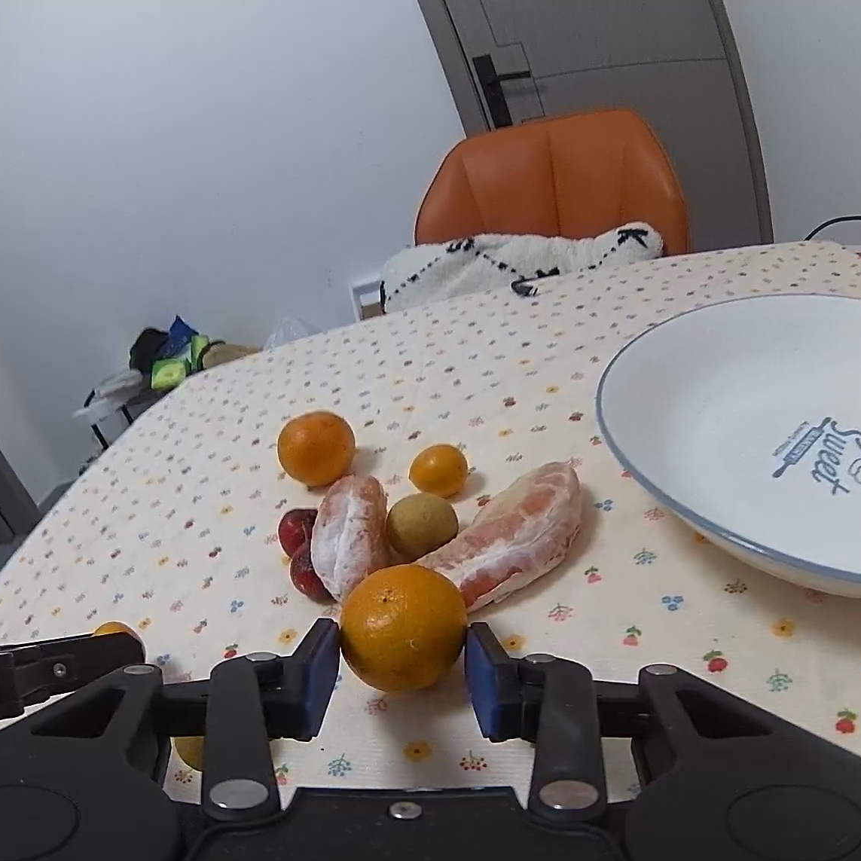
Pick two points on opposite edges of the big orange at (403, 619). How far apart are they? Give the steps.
Physical size ≈ 3.4 cm
Edges: (399, 565), (409, 692)
Size in the image = √((409 - 399)² + (692 - 565)²) = 127 px
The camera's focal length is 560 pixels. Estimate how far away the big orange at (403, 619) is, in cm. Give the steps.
Distance from the camera = focal length · physical size / size in the image = 560 · 3.4 / 127 = 15.0 cm
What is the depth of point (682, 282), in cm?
38.6
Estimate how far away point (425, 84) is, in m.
1.303
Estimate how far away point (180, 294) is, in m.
1.803
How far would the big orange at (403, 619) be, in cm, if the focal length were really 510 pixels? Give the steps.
Distance from the camera = focal length · physical size / size in the image = 510 · 3.4 / 127 = 13.7 cm
